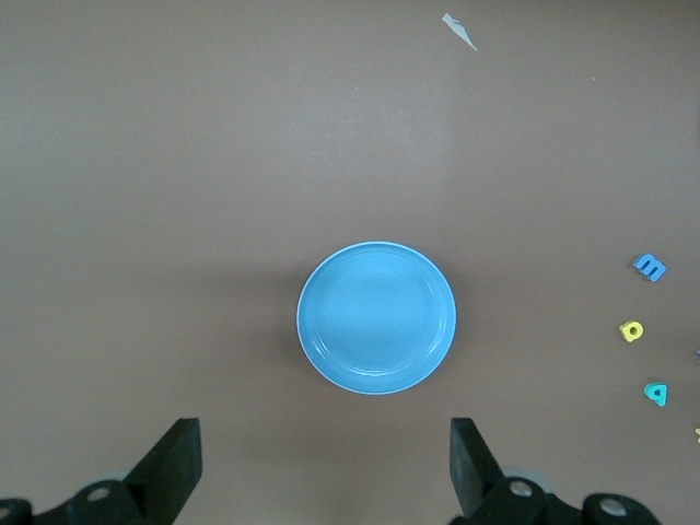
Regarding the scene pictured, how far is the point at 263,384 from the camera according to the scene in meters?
0.557

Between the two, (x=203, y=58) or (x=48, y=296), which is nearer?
(x=203, y=58)

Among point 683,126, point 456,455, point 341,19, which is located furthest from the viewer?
point 683,126

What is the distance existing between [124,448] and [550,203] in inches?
25.37

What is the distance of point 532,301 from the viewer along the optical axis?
0.551 m

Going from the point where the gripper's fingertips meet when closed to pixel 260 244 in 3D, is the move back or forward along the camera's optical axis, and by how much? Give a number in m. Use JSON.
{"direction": "forward", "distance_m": 0.363}

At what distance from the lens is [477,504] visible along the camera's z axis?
11.6cm

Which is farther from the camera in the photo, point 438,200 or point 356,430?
point 356,430

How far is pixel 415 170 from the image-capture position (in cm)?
51.8

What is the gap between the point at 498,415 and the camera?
1.888 feet

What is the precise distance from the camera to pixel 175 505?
0.416 feet

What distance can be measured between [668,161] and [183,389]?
0.686 metres

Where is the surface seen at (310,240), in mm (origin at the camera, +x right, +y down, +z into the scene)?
(-54, -34, 528)

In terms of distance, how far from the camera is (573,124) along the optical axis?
1.689 ft

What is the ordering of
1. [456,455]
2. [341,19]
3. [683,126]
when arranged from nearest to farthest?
1. [456,455]
2. [341,19]
3. [683,126]

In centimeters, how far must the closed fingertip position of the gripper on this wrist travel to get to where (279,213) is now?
38.8

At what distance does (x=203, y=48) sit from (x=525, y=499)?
54.0 cm

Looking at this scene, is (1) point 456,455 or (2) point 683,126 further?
(2) point 683,126

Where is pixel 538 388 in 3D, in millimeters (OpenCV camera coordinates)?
(251, 165, 571)

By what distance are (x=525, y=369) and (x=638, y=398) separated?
0.168 m

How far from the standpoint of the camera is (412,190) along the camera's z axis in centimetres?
52.2

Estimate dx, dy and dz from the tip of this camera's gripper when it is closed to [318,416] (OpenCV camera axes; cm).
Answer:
(-3.6, 13.7, 40.3)

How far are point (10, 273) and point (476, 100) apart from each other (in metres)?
0.612

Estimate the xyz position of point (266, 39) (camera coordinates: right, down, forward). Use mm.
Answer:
(-101, -264, 488)

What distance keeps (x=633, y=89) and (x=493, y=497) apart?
22.74 inches

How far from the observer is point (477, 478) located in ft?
0.379

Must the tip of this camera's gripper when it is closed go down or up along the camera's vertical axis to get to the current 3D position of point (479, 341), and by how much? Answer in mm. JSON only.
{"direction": "down", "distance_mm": 36}
